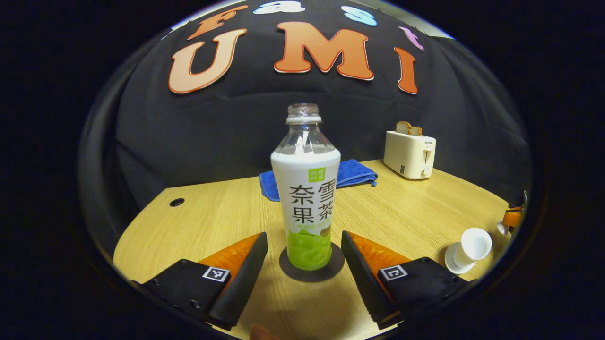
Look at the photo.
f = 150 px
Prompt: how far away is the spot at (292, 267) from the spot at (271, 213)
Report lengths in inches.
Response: 6.6

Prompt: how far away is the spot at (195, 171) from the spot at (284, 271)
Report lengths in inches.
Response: 19.8

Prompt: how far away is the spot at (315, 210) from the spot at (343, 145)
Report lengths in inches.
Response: 20.0

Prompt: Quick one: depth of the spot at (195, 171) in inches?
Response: 18.2

